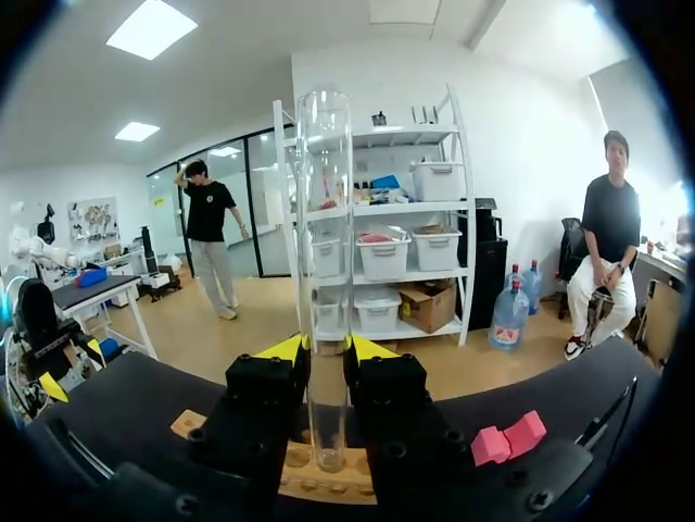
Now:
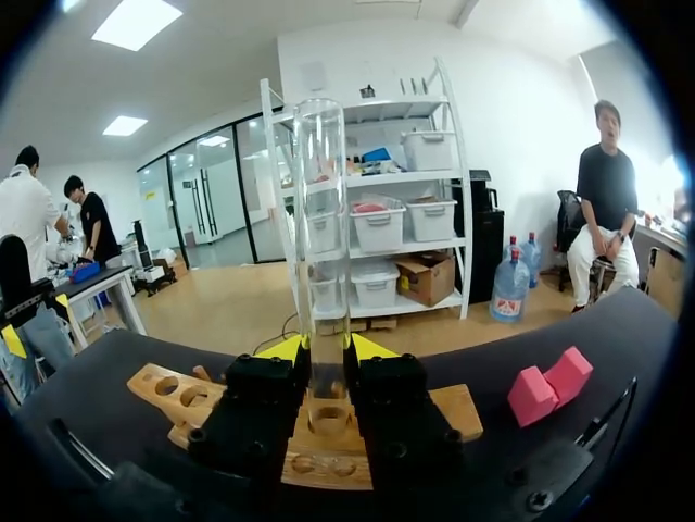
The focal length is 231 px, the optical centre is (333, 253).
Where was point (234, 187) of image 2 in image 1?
[243, 200]
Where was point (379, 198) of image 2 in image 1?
[385, 229]
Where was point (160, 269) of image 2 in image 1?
[165, 275]
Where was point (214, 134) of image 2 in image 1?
[225, 145]
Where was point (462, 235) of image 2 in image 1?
[464, 265]
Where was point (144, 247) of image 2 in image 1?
[151, 253]
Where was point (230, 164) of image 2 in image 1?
[240, 176]
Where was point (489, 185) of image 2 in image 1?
[494, 214]
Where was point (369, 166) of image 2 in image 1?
[377, 193]
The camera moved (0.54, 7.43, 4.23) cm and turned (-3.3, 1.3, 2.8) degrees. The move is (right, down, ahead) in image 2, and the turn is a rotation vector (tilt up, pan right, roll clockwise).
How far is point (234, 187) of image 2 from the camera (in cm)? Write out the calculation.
In image 1: (243, 200)
Lens distortion: too large to triangulate
Depth by eye ≈ 338.2 cm
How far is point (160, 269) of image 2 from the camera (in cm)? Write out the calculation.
In image 1: (165, 275)
Lens distortion: too large to triangulate
Depth by eye ≈ 291.9 cm
